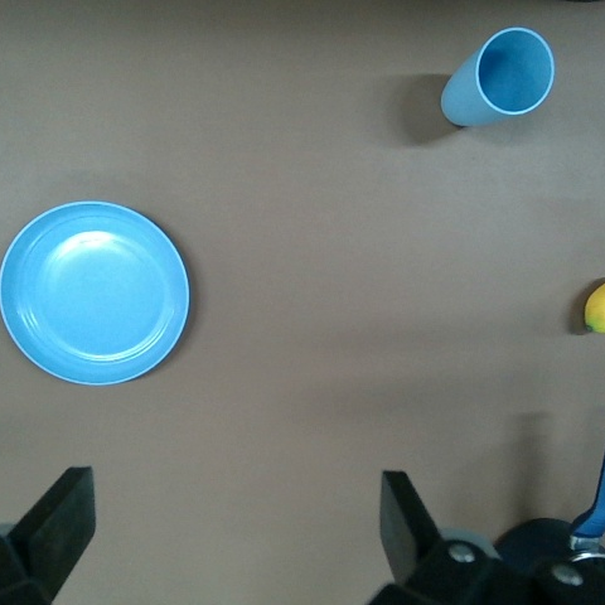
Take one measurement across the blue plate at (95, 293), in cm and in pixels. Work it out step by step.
Physical size ≈ 19.9 cm
Edge pixels: (93, 202), (93, 385)
Size in pixels = 385 − 202 = 183 px
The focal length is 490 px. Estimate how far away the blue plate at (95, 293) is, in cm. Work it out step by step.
Depth = focal length × physical size / size in pixels = 490 × 19.9 / 183 = 53.3 cm
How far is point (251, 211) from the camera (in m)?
0.544
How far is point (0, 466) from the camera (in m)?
0.554
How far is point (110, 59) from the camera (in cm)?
50.9
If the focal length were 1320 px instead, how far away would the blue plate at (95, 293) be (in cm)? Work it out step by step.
Depth = focal length × physical size / size in pixels = 1320 × 19.9 / 183 = 143.5 cm
